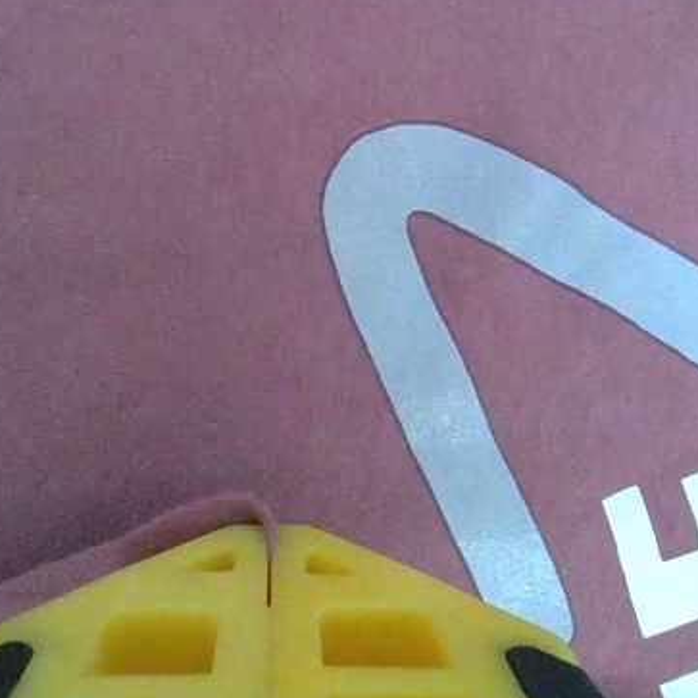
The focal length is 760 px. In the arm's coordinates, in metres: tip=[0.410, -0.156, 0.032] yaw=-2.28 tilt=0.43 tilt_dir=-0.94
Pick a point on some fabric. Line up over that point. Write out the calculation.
Fabric: pixel (6, 283)
Spot straight below the gripper: (259, 538)
Offset right in the picture ≈ -0.033 m
Offset up in the picture ≈ 0.035 m
Picture right, in the arm's axes = (cos(yaw), sin(yaw)) = (cos(-2.28), sin(-2.28)) = (-0.651, -0.759)
Picture up, in the arm's axes = (-sin(yaw), cos(yaw)) = (0.759, -0.651)
Move = offset right × picture right + offset up × picture up = -0.033 × (-0.651, -0.759) + 0.035 × (0.759, -0.651) = (0.048, 0.002) m
Target = tip + move = (0.410, -0.156) + (0.048, 0.002) = (0.458, -0.154) m
Distance to move = √(0.048² + 0.002²) = 0.048 m
Lined up to begin with (within 0.02 m)? 0.048 ≥ 0.02, so no
